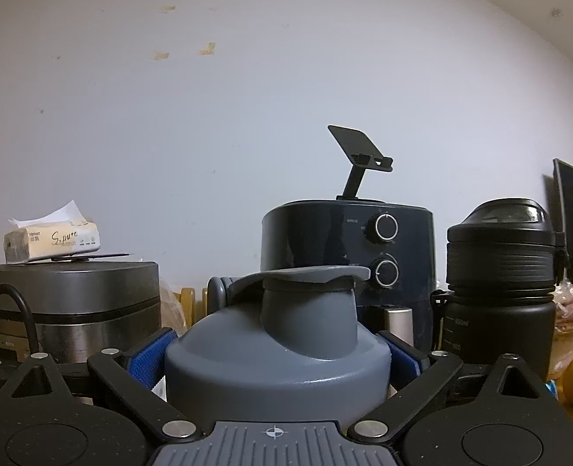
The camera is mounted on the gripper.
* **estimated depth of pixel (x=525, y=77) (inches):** 44.1
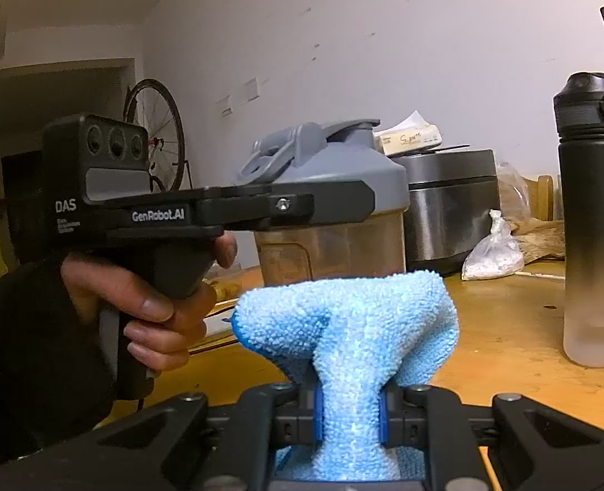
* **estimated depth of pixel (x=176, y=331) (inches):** 9.4
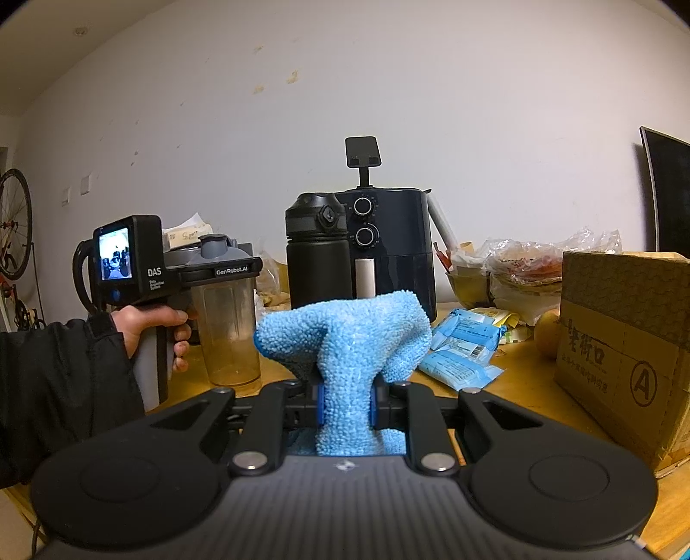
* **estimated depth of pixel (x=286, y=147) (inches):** 40.4
